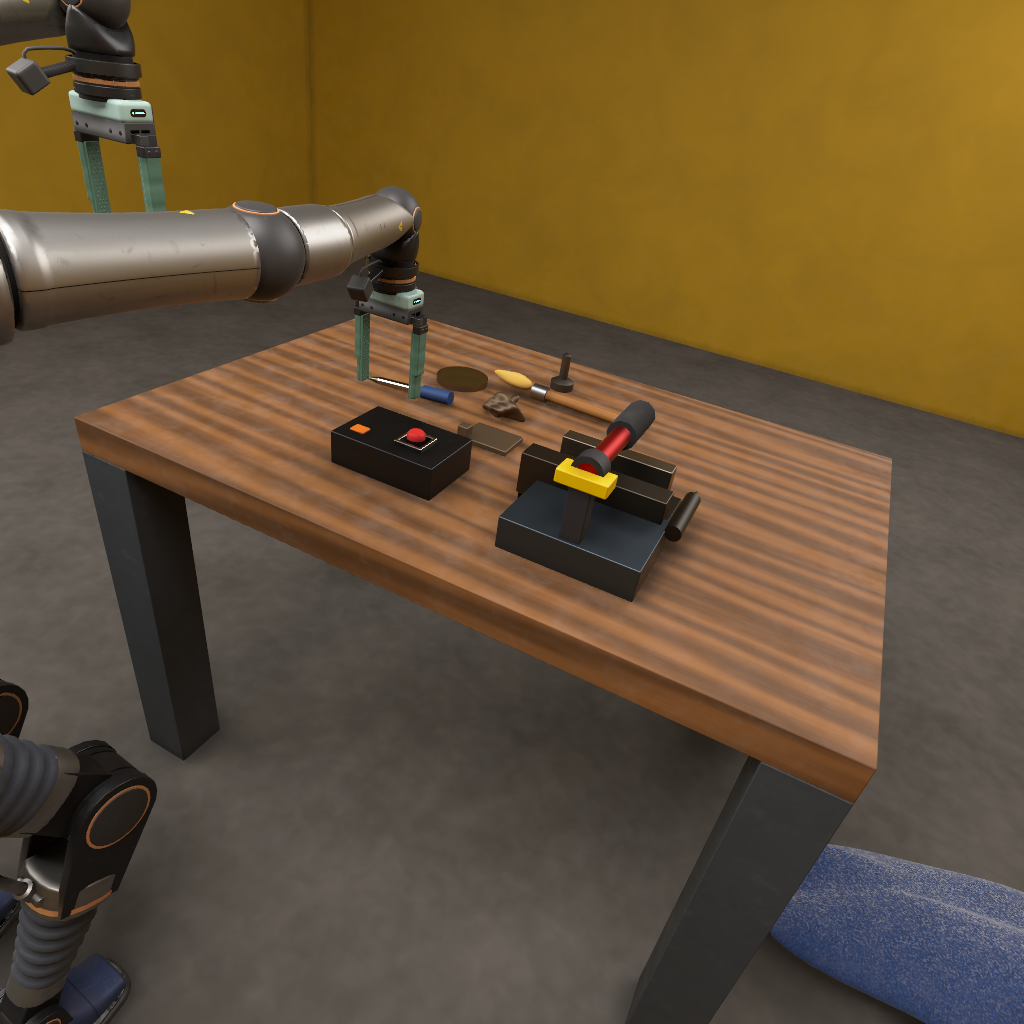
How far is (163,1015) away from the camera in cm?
109.7

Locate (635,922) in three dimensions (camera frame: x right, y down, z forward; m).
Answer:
(0.235, 0.782, 1.314)

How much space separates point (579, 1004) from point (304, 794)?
0.660m

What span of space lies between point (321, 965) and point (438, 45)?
4717mm

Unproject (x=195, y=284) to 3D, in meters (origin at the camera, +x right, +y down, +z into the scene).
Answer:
(-0.267, -0.192, 0.581)

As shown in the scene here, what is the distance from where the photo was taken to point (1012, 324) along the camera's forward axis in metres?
3.530

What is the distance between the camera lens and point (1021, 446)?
11.897ft

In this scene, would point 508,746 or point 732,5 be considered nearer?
point 508,746

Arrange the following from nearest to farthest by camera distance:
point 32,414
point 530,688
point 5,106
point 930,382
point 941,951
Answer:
point 941,951, point 530,688, point 32,414, point 5,106, point 930,382

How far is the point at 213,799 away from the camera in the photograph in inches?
55.50

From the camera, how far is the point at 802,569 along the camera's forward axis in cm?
99.0

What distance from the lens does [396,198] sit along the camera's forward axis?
0.854 m

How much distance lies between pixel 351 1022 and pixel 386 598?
3.440 ft

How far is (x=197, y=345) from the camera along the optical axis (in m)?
3.329

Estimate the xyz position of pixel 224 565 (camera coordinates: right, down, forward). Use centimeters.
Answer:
(-84.1, 15.7, 201.7)

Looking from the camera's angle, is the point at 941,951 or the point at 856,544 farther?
the point at 941,951

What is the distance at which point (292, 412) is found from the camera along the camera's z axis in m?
1.190

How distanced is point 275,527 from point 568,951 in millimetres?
935

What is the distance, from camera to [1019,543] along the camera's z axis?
274.8 centimetres

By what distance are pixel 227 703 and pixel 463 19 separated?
4.180m

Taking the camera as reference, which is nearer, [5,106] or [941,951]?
[941,951]

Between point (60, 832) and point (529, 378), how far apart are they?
1.090 metres

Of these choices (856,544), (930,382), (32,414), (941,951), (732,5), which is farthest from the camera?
(930,382)
